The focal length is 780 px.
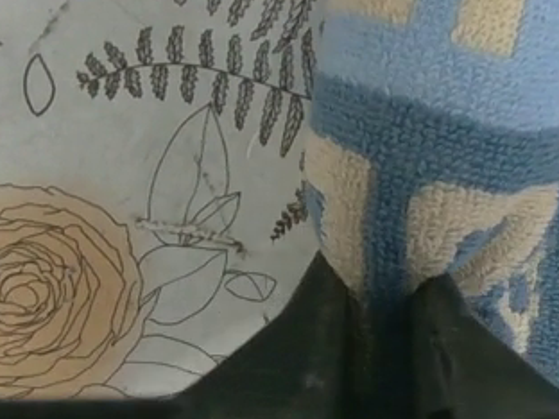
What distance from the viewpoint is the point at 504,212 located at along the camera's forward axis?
0.114 meters

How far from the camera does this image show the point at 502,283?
127 millimetres

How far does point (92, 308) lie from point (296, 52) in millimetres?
58

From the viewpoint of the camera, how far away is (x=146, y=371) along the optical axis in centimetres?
14.7

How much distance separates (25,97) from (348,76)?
51 millimetres

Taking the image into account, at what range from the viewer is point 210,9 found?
0.134 metres

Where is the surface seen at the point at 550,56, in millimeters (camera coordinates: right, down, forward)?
(39, -22, 108)

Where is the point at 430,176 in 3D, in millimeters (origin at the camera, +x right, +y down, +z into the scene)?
(22, -5, 111)

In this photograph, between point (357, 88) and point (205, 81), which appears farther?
point (205, 81)

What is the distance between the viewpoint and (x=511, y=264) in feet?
0.401

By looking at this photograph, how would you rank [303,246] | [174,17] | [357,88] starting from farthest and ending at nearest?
[303,246] > [174,17] > [357,88]

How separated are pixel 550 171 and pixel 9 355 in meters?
0.093

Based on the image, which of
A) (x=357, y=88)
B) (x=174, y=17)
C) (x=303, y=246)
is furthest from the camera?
(x=303, y=246)

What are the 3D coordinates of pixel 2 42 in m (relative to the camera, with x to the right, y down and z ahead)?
(-0.041, -0.026, 0.123)

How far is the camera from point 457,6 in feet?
0.345

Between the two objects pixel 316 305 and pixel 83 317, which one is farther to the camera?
pixel 83 317

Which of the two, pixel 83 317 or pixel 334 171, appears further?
pixel 83 317

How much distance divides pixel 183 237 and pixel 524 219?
2.39 inches

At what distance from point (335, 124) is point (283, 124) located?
0.031m

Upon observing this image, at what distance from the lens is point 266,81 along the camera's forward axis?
5.54 inches

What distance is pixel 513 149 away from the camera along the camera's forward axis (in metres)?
0.109

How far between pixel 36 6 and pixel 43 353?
58 mm

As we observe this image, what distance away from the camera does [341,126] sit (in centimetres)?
11.4
